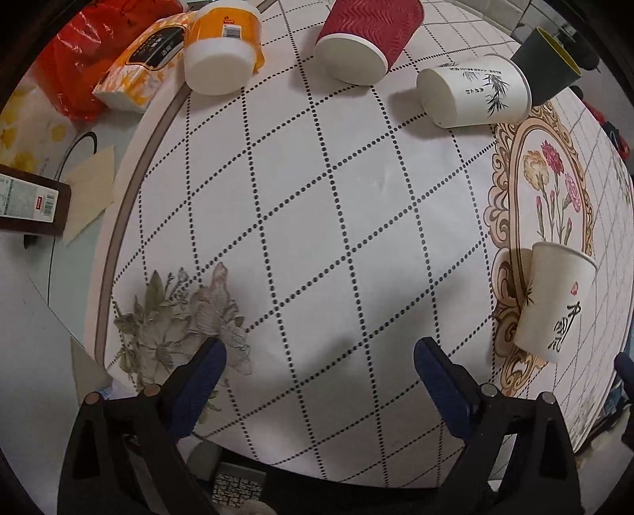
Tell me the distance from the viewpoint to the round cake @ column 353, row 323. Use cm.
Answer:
There isn't a round cake in this view.
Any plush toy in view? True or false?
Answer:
false
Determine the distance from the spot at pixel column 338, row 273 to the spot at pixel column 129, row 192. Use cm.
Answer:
Looks like 34.8 cm.
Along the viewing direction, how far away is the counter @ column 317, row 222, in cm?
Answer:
Looks like 27.9 cm.
